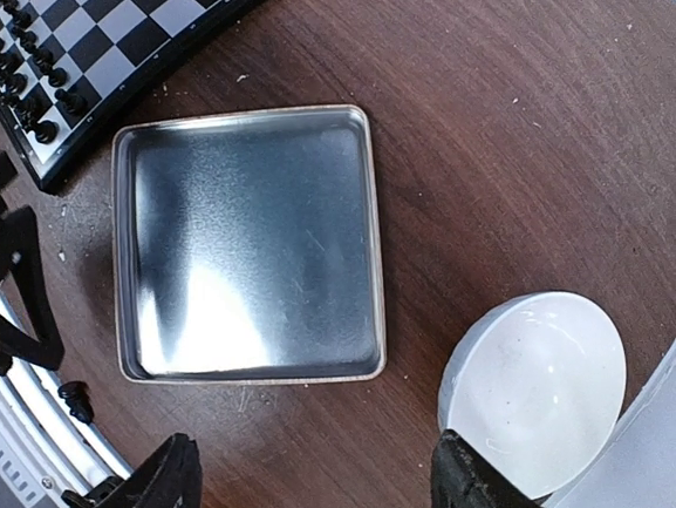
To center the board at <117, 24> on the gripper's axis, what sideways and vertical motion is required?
Left: 144 millimetres / up: 137 millimetres
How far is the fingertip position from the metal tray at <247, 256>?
Approximately 164 millimetres
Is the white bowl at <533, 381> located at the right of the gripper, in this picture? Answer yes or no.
Yes
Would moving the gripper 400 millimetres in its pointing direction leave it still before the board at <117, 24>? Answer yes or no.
No
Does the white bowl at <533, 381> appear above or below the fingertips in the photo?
Above
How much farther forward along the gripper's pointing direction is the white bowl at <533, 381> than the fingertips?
Approximately 96 millimetres
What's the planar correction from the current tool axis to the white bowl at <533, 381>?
Right: 139 millimetres / down: 78 millimetres
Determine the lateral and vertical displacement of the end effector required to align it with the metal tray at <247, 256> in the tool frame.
Left: 39 millimetres / down: 20 millimetres
